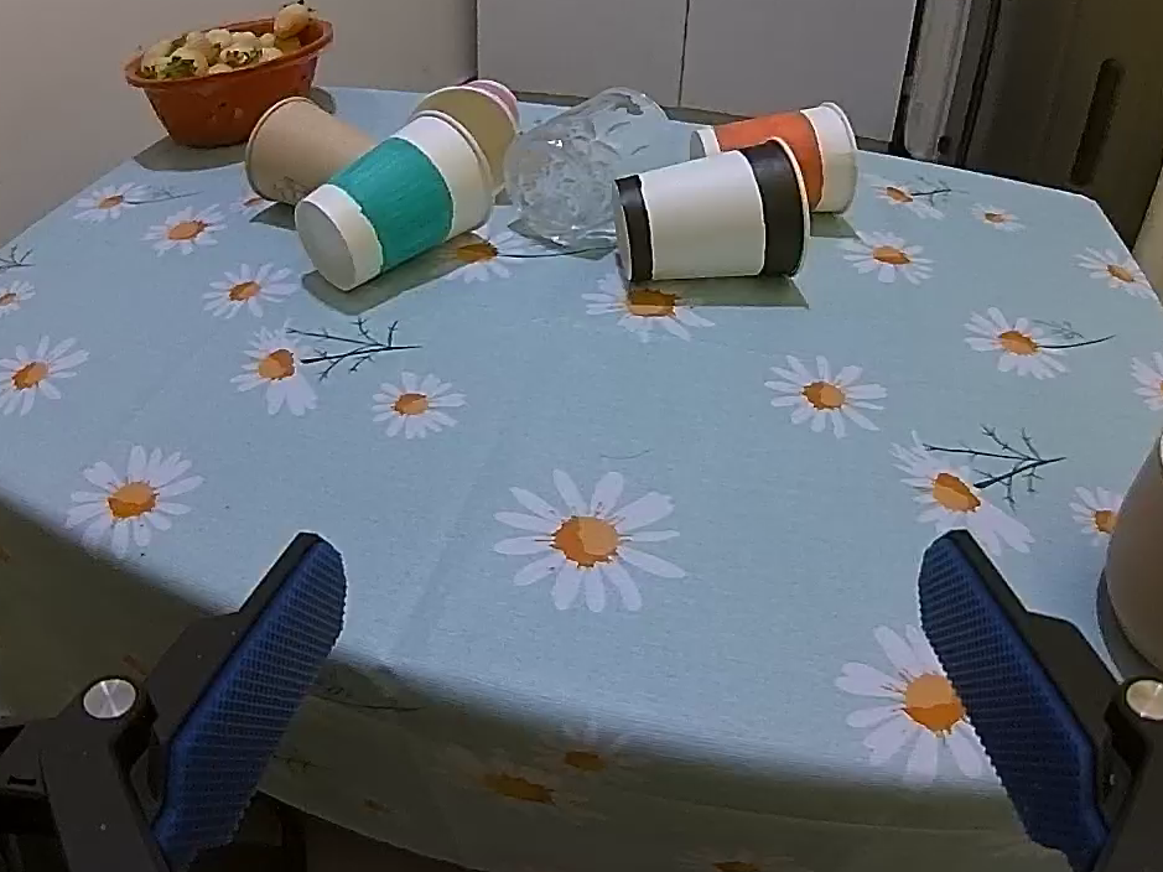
Suppose the robot spins its wrist half a turn around the camera's viewing axis. Would the teal-banded cup located at x=419, y=188 then appear right or left of the black-banded white paper cup located at x=728, y=211?
Right
In a mirrored, selfie-style preview of this shot, which way from the teal-banded cup located at x=419, y=188 is the orange-banded paper cup located at x=818, y=133: left or right?
Left
